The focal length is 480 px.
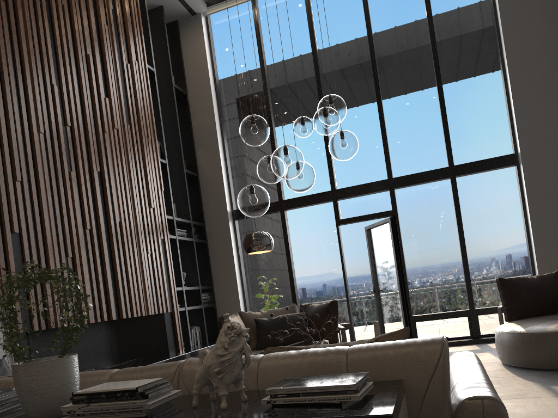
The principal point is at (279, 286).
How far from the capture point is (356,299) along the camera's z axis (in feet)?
81.6

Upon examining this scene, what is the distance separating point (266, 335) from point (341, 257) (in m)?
2.18

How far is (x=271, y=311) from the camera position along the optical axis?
20.1ft

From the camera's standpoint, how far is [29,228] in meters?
4.14

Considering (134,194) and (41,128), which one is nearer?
(41,128)

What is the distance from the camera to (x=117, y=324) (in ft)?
18.9

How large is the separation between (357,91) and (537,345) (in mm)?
4666

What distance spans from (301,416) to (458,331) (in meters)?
6.17

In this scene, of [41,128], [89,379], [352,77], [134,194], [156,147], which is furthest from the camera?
[352,77]

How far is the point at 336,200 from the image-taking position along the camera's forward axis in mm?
7276

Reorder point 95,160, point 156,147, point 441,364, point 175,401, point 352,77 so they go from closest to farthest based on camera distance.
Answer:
point 441,364 < point 175,401 < point 95,160 < point 156,147 < point 352,77

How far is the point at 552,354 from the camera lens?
4324 mm

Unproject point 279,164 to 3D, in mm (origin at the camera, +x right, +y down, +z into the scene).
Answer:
(2, -838, 3261)

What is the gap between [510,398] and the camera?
12.0 ft

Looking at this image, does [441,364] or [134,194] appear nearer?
[441,364]

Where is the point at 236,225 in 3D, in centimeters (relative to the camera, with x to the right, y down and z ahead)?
(-70, -101, 785)

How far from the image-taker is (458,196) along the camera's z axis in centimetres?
673

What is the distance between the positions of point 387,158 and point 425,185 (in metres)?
0.69

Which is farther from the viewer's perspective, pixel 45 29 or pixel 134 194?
pixel 134 194

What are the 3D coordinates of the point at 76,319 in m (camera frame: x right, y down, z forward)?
(-0.72, 0.12, 1.68)

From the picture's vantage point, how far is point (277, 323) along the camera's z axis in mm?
5733

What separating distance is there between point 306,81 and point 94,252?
14.8ft

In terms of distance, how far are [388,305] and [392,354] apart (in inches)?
242
